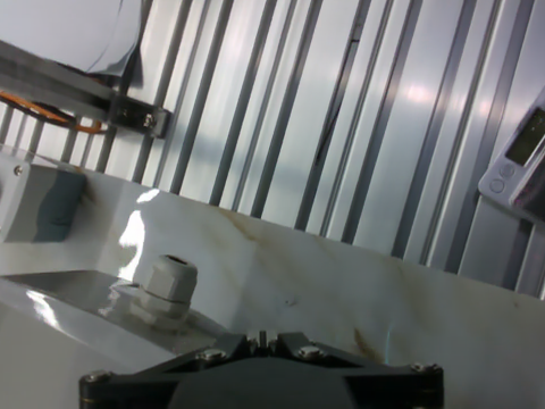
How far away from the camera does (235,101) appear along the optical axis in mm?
448

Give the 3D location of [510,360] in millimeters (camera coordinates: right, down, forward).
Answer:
(170, 111, 370)

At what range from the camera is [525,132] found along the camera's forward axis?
37.1 cm

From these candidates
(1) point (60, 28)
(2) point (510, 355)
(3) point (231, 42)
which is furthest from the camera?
(1) point (60, 28)

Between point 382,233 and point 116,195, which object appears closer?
point 382,233

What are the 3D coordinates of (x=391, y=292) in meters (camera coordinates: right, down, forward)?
(0.091, 0.068, 0.397)

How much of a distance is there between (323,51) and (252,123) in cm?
8.4

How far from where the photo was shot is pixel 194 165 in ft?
1.490

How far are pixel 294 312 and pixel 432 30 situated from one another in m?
0.250

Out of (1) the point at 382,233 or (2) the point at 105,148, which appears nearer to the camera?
(1) the point at 382,233

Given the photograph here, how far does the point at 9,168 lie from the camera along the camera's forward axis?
1.371 ft

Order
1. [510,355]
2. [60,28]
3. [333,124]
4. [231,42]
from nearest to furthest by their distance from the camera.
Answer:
[510,355] < [333,124] < [231,42] < [60,28]

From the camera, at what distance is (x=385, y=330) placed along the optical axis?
39.6 cm

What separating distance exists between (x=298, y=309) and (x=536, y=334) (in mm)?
173

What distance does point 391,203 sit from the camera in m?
0.404

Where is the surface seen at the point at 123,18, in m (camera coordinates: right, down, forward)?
(-0.141, -0.175, 0.484)

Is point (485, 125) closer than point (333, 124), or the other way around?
point (485, 125)

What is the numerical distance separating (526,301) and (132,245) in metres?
0.323

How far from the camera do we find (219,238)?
0.440m

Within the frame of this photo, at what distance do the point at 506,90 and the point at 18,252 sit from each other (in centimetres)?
45.3

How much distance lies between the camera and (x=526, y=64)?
383mm

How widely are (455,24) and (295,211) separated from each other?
193mm

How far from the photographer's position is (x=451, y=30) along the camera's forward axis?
0.401m
